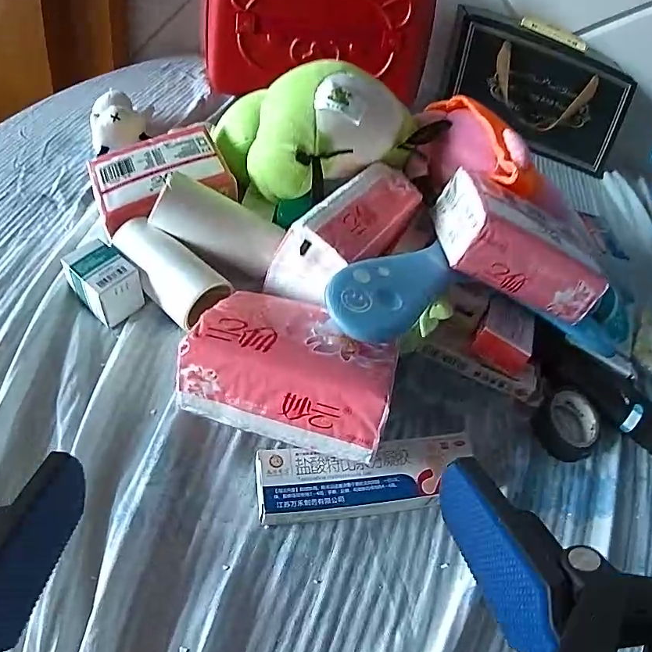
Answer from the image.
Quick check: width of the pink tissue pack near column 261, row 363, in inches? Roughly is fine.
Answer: approx. 4 in
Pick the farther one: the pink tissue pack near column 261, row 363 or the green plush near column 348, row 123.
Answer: the green plush
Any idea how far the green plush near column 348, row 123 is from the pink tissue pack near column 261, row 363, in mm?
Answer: approx. 184 mm
